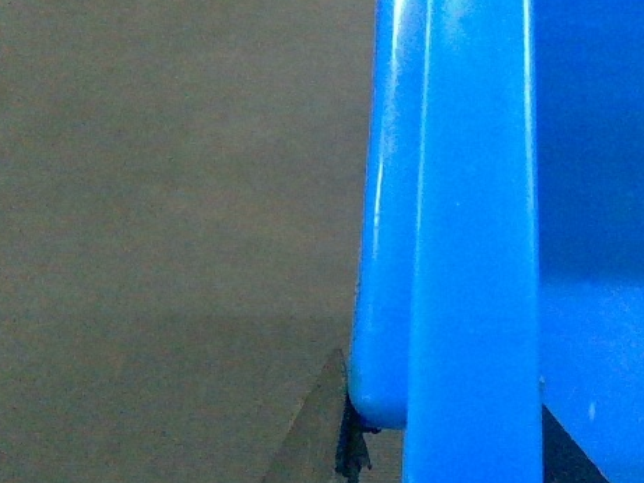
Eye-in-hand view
Prompt: Guess how far point (444, 450) is from the lens. Answer in m. Number only.
Response: 0.062

Prompt: Tell me how far into the scene point (37, 363) sits, measured from the camera. Answer in m. Number only.
Response: 0.397

Prompt: Let me know the depth of point (537, 412). Answer in m. Number only.
Response: 0.061

Prompt: From the camera, how far is point (458, 3), in m? Number only.
Response: 0.075

Prompt: How far from the camera would you say point (240, 415) is, in m? Number only.
Response: 0.363

Prompt: the depth at point (151, 330), in m? Number only.
Response: 0.409

